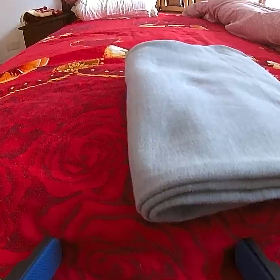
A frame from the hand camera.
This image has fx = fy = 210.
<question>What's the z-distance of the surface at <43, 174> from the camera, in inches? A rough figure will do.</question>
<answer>5 inches</answer>
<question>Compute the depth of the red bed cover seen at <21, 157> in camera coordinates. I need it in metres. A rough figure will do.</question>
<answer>0.14 metres</answer>
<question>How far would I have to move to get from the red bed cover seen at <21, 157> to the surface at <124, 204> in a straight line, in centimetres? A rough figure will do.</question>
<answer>9 centimetres</answer>
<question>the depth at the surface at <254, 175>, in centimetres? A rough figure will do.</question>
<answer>9 centimetres</answer>
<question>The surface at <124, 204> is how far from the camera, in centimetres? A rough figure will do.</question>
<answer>11 centimetres</answer>
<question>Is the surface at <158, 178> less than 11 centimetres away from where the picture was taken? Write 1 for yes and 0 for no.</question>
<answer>1</answer>
